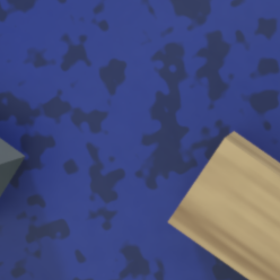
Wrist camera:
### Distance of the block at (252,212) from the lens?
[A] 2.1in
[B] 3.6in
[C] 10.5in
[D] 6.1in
D

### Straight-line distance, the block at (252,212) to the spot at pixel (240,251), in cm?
1.1cm

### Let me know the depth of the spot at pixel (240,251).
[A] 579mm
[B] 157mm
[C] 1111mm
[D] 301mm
B

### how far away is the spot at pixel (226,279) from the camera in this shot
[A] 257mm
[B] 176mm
B

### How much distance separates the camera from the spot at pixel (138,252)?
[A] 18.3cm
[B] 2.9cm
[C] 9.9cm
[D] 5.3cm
A

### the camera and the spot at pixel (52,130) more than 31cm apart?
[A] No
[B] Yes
A

